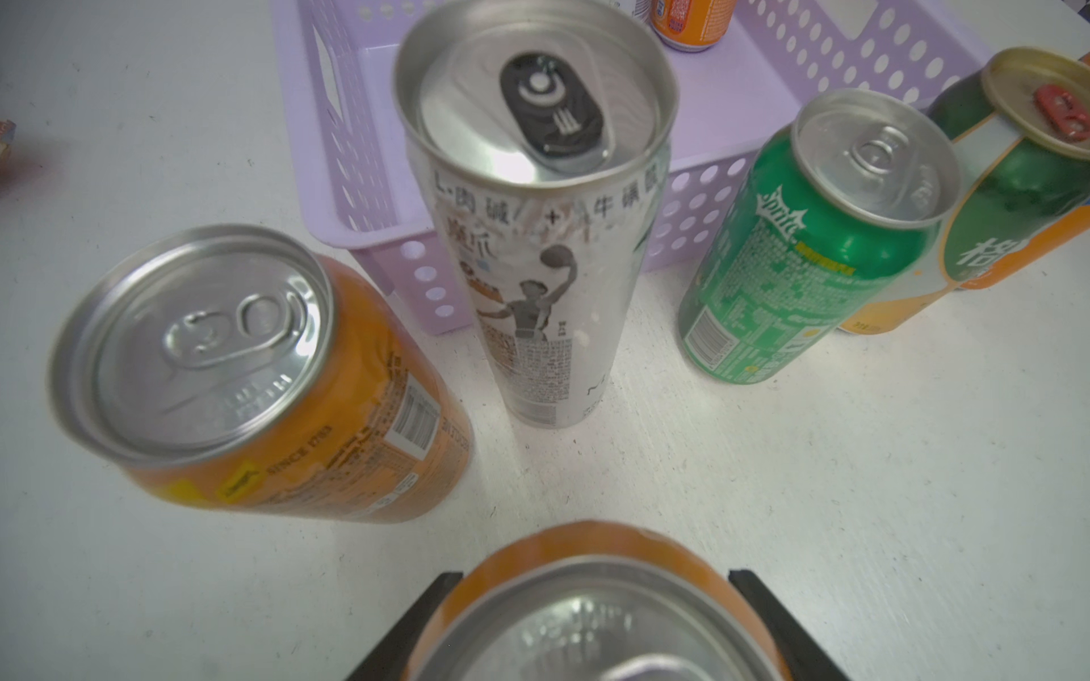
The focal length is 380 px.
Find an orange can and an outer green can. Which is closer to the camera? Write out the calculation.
Orange can: at (240, 374), depth ~ 8.1 cm
Outer green can: at (853, 185), depth ~ 11.9 cm
Comparison: 8.1 < 11.9
Closer: orange can
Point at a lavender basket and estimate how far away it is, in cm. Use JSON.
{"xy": [796, 48], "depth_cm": 29.9}
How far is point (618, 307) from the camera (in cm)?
11.2
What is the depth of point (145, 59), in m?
0.272
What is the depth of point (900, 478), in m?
0.204
